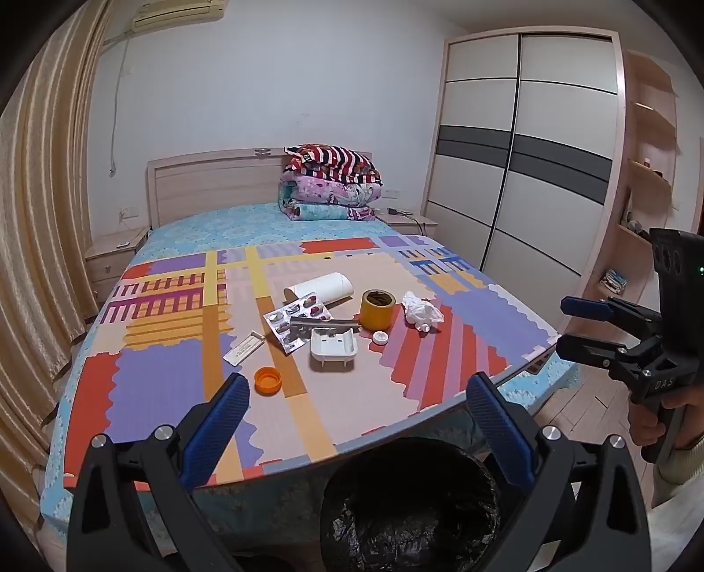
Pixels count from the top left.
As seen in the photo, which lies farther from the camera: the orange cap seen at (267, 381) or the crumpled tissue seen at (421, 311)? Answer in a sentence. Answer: Out of the orange cap seen at (267, 381) and the crumpled tissue seen at (421, 311), the one further from the camera is the crumpled tissue.
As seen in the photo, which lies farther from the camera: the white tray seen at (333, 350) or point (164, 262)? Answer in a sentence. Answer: Out of the white tray seen at (333, 350) and point (164, 262), the one further from the camera is point (164, 262).
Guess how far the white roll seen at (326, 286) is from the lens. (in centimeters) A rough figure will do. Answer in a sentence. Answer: The range from the camera to the white roll seen at (326, 286) is 41 centimeters.
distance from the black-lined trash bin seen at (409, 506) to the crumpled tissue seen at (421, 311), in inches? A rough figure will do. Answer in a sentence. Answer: The real-world distance between the black-lined trash bin seen at (409, 506) and the crumpled tissue seen at (421, 311) is approximately 14 inches.
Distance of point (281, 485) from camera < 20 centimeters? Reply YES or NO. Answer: NO.
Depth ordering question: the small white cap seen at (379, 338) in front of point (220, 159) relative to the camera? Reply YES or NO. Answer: YES.
